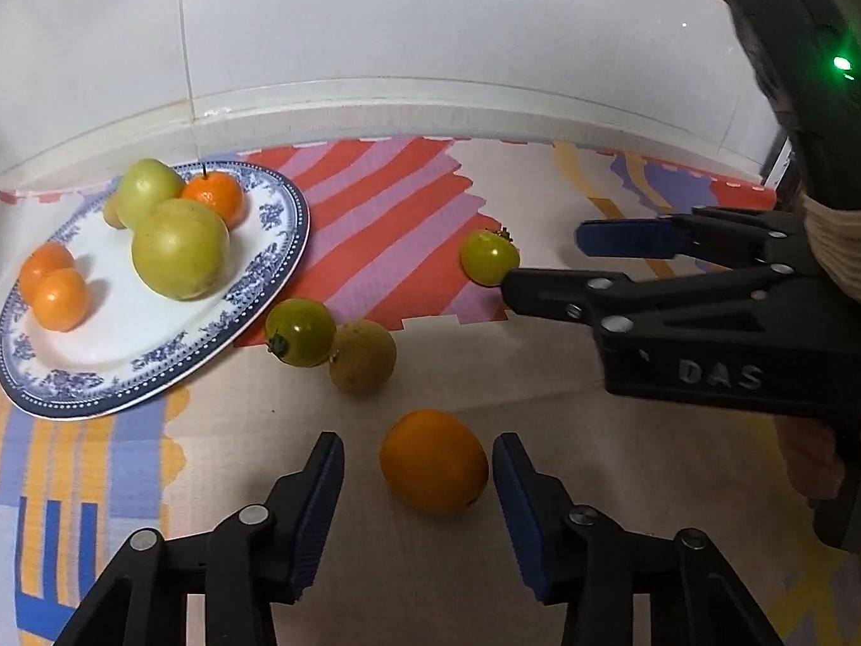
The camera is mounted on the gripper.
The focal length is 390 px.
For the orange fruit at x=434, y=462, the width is 0.03m.
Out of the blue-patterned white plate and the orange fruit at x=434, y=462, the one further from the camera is the blue-patterned white plate.
